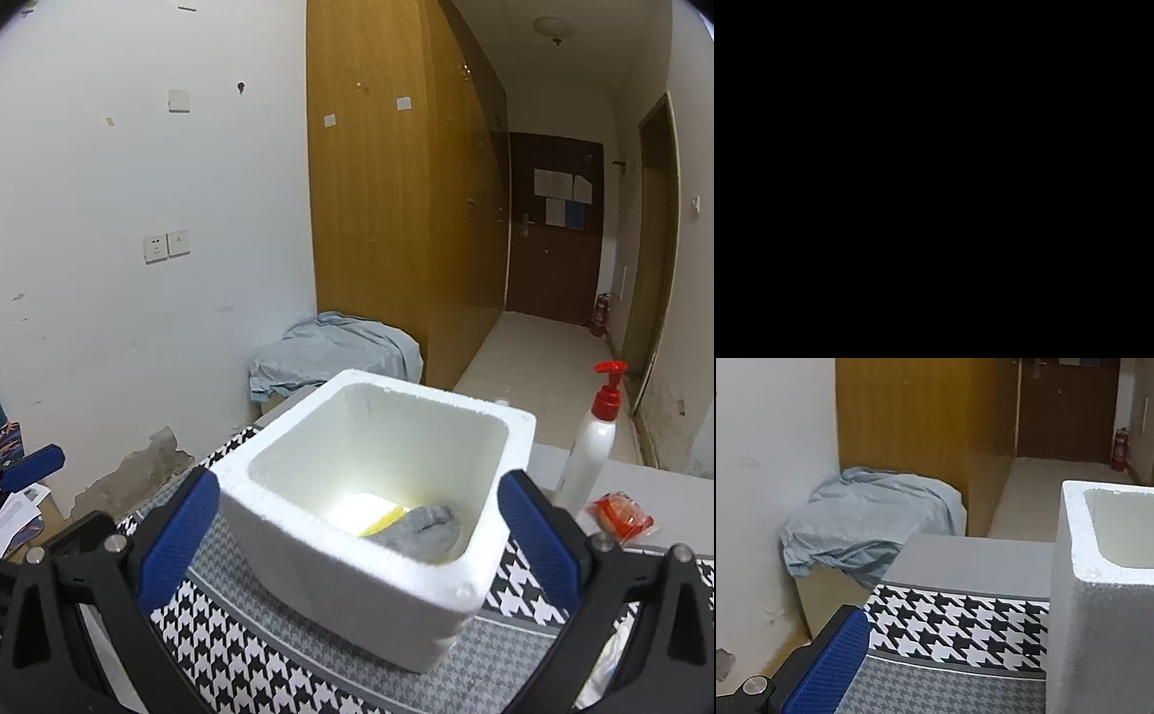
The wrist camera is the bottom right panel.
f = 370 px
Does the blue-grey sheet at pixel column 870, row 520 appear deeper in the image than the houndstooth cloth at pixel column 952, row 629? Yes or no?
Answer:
yes
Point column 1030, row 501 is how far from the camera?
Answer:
~266.6 cm
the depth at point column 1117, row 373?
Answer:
~312.1 cm
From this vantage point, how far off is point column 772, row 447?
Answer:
~113.0 cm
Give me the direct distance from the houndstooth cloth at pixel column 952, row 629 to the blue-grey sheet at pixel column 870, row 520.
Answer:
~87.3 cm
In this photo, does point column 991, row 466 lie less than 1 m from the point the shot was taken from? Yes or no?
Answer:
no
